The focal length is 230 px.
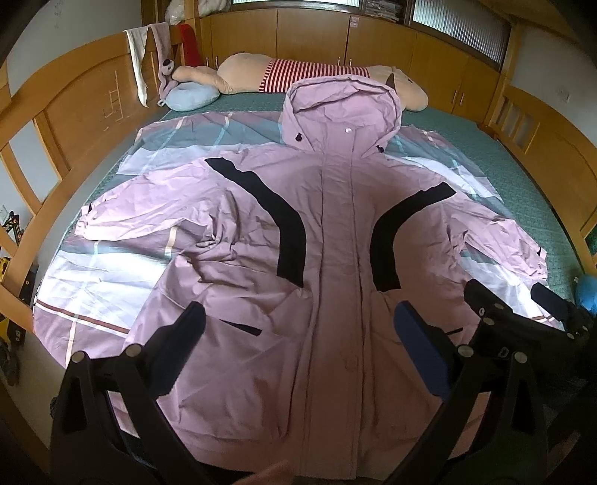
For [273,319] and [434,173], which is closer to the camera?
[273,319]

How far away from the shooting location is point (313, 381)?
0.216m

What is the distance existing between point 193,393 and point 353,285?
0.244 m

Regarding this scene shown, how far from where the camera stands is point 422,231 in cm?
39.3

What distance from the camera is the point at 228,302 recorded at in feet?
0.805

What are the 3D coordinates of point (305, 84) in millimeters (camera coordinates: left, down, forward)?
(-17, -392, 488)

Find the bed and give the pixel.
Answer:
(522,179)

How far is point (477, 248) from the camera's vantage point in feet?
1.300

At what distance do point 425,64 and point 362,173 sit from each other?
3.802 feet

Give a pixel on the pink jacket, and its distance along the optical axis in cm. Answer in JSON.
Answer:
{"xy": [336, 261], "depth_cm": 32.6}

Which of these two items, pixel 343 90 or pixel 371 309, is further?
pixel 343 90

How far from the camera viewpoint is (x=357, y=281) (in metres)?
0.304

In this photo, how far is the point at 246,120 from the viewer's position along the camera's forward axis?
0.736 metres

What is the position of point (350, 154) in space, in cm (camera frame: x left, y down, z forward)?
(-13.2, -21.8, 55.0)

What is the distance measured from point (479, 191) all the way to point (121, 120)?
50.86 inches

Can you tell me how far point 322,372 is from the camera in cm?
22.2

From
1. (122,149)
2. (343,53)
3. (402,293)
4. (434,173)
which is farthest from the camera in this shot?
(343,53)

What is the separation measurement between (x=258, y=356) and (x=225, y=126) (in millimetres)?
743

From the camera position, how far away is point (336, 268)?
0.318 metres

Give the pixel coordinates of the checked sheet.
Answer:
[93,291]
